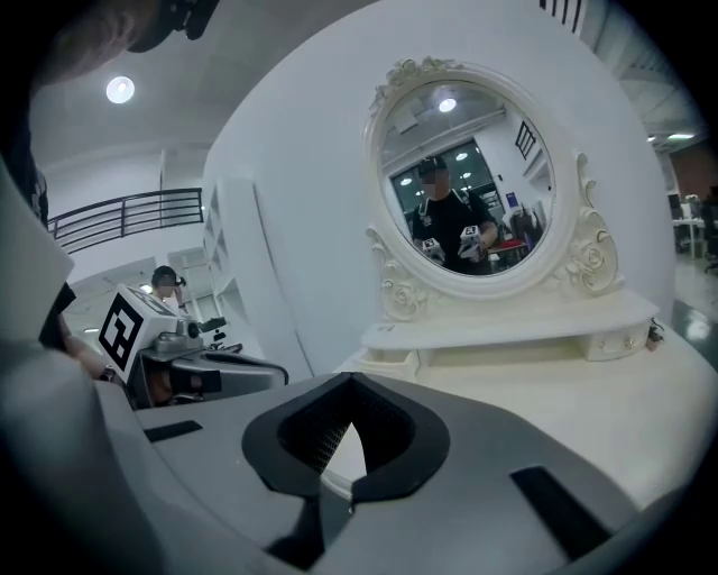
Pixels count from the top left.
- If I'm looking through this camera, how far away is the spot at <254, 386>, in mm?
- Approx. 124 mm.
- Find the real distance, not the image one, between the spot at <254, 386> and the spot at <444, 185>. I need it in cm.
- Approx. 55.6 cm.
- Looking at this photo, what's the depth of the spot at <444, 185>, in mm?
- Approx. 387 mm.
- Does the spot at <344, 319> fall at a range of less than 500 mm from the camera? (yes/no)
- No.
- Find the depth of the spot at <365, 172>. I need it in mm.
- Approx. 461 mm.
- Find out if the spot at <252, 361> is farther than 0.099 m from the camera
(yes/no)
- Yes.
